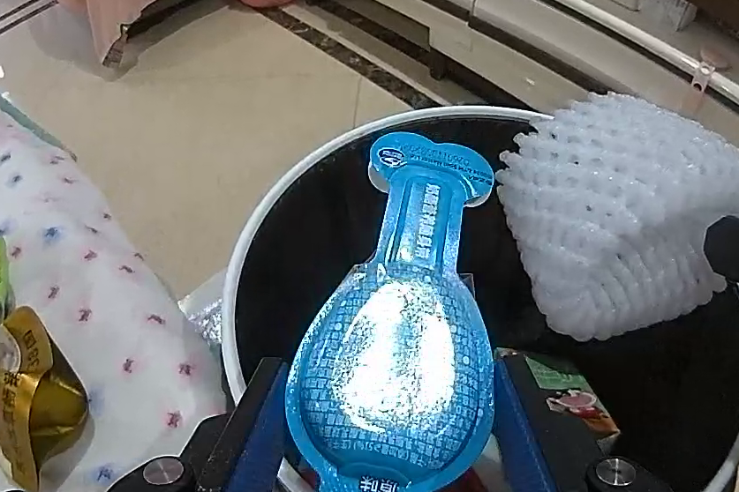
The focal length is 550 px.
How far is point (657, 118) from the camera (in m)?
0.144
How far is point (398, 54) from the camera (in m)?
1.164
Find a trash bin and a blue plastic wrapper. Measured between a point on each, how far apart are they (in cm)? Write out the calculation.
Trash bin: at (681, 386), depth ~ 20.3 cm
Blue plastic wrapper: at (392, 367), depth ~ 10.8 cm
Offset in the image plane ~ 13.1 cm
Depth offset = 20.3 - 10.8 = 9.5 cm
Distance = sqrt(offset in the image plane**2 + depth offset**2) = sqrt(13.1**2 + 9.5**2) = 16.2 cm
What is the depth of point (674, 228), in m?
0.131
